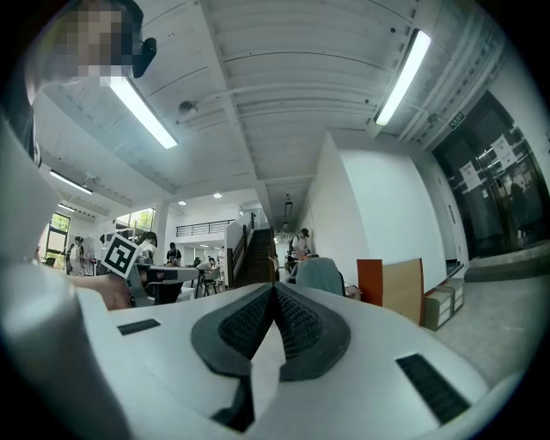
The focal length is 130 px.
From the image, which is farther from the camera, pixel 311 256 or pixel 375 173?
pixel 311 256

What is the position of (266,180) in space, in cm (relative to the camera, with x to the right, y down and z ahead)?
(-13.7, -80.0, 256.8)

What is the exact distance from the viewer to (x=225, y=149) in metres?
1.929

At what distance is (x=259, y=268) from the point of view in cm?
474.8

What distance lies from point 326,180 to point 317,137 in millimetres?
736

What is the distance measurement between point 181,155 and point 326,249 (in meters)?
3.236

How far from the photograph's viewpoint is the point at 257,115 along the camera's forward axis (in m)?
1.426

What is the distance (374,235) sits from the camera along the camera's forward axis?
117.9 cm

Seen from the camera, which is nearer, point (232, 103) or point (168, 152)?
point (232, 103)

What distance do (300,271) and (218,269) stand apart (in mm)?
2426

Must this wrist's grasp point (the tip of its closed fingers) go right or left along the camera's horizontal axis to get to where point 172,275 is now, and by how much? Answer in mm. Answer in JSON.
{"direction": "left", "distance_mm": 190}

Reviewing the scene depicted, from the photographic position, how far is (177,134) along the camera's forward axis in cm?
142.4

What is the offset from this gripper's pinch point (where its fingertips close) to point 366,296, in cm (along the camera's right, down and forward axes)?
(101.3, 78.8, 99.5)

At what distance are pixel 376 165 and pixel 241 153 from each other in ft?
6.432

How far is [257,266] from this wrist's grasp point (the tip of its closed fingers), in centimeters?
513.7

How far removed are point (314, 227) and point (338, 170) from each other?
1.826 m

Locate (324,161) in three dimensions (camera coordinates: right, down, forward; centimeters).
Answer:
(88.1, -99.5, 205.4)

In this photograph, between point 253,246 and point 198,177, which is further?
point 253,246

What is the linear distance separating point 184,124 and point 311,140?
193.0cm

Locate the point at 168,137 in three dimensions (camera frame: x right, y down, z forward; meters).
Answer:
(-1.179, -0.928, 1.075)

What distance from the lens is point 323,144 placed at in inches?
76.14

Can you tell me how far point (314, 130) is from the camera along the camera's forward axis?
5.612ft

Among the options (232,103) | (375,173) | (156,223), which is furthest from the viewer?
(156,223)

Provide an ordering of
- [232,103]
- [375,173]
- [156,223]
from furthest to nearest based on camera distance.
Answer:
[156,223], [375,173], [232,103]

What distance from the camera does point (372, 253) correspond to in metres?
1.132

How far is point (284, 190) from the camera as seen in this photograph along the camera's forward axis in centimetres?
348.7

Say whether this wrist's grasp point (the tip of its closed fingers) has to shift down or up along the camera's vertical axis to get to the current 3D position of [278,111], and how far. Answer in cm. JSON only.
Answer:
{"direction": "up", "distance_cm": 145.2}
